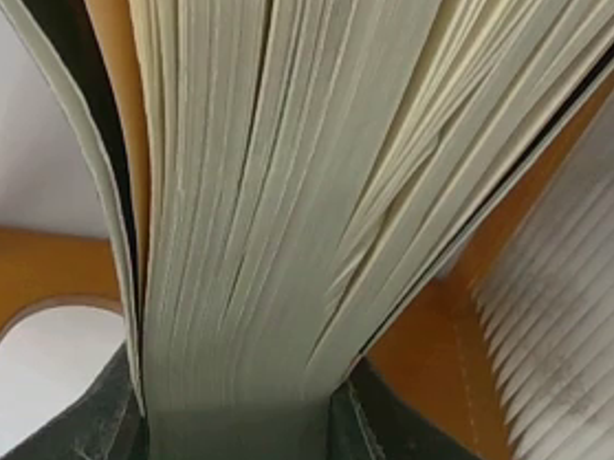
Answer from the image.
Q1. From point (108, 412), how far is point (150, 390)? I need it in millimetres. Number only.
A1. 6

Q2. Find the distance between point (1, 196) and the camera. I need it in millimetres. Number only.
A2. 440

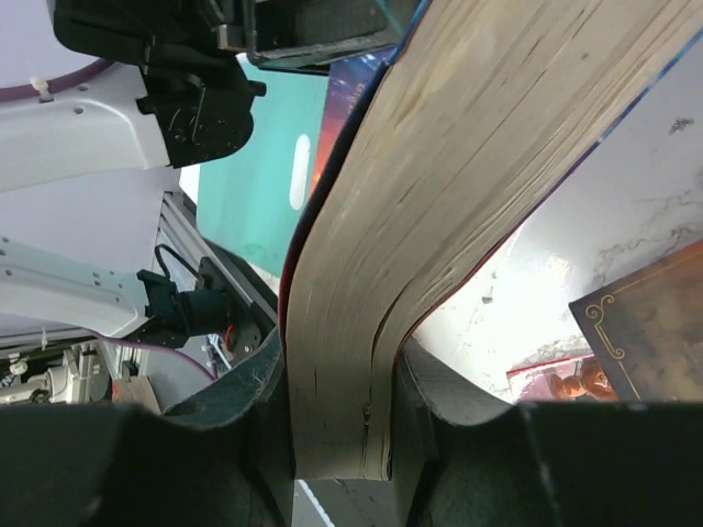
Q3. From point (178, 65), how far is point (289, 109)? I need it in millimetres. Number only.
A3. 235

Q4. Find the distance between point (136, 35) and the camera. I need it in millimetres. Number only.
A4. 240

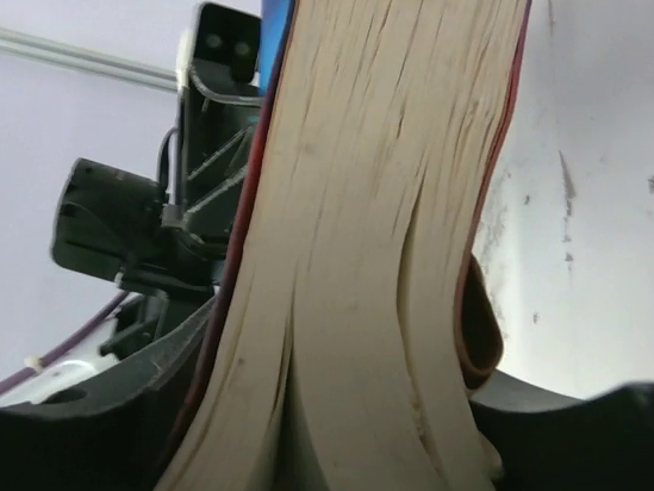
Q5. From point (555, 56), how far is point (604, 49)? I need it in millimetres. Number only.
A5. 38

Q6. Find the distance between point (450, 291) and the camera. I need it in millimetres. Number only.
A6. 79

